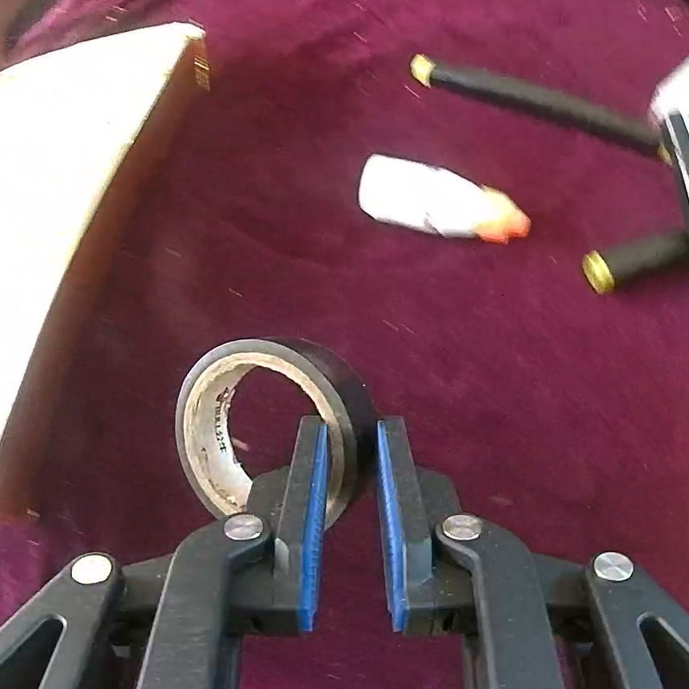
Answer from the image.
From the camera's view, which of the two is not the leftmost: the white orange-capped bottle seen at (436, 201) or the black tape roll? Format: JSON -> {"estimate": "the white orange-capped bottle"}
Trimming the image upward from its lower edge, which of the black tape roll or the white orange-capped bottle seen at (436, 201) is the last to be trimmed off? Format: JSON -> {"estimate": "the white orange-capped bottle"}
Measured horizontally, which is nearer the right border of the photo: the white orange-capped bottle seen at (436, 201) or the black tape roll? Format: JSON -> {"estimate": "the white orange-capped bottle"}
